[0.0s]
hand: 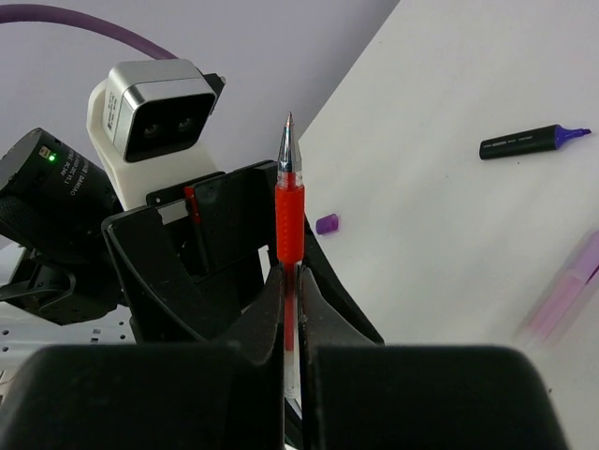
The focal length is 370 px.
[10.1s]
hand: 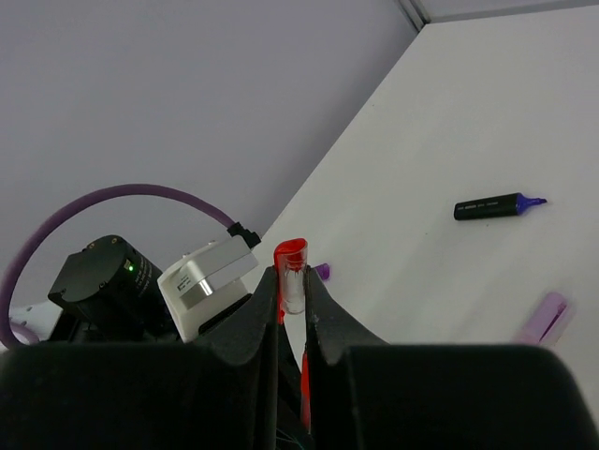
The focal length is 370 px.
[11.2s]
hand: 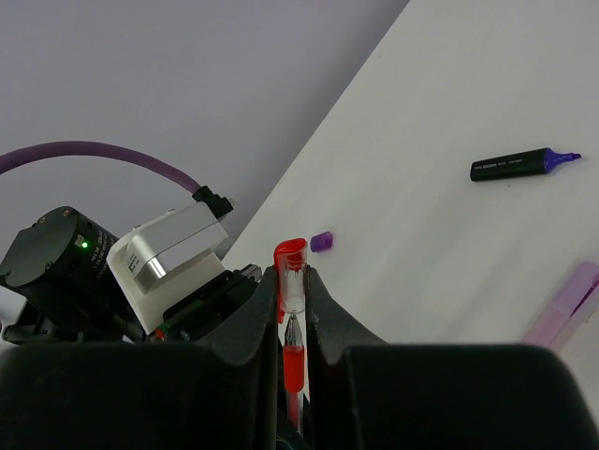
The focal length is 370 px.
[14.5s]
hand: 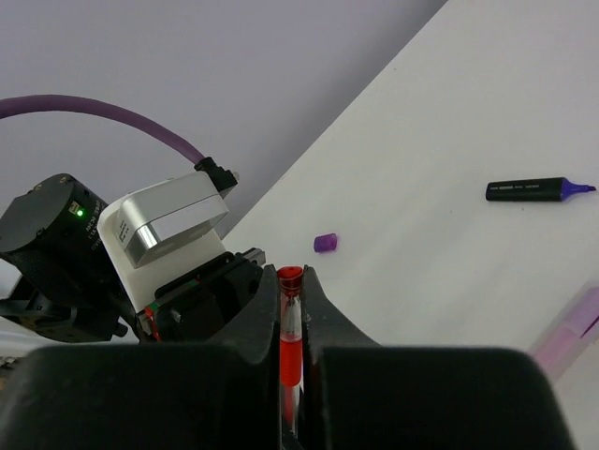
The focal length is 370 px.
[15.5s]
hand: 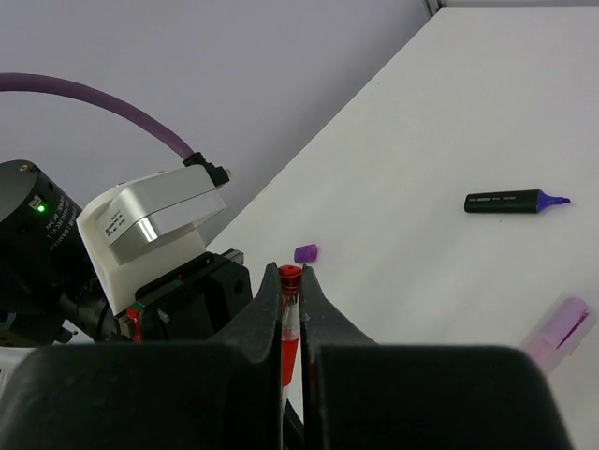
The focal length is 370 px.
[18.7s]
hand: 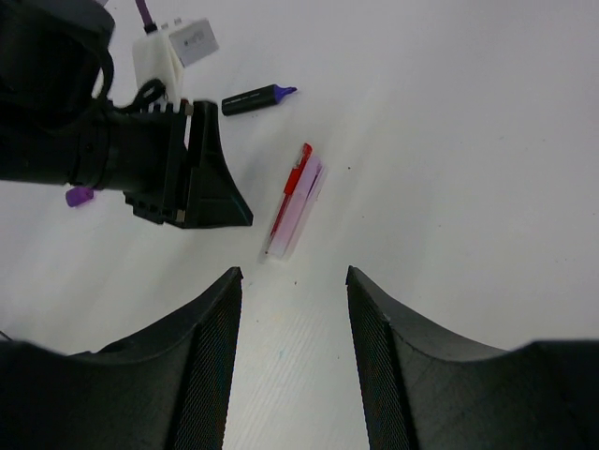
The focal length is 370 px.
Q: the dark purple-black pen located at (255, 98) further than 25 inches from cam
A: No
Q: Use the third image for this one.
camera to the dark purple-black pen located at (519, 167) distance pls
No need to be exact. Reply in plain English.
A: Estimated at 14 inches.
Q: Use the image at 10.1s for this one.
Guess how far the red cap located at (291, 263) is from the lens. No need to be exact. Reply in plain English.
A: Approximately 6 inches.
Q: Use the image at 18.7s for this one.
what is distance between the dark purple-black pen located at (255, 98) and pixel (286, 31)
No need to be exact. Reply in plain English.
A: The distance is about 5 inches.
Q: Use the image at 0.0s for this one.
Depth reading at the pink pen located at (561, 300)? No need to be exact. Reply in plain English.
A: Roughly 12 inches.
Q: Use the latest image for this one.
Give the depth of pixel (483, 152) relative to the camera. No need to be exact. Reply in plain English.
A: The camera is 15 inches from pixel (483, 152).
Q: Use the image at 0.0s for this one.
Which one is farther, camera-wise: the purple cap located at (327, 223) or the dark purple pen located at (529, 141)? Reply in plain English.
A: I'd go with the purple cap.
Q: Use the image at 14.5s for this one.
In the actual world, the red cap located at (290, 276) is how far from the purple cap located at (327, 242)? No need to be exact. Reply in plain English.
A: Best guess: 16 inches.
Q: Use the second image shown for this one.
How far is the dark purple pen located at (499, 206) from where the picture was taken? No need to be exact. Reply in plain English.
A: It's 16 inches away.
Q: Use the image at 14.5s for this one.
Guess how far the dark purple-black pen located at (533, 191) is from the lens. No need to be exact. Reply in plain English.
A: The depth is 15 inches.
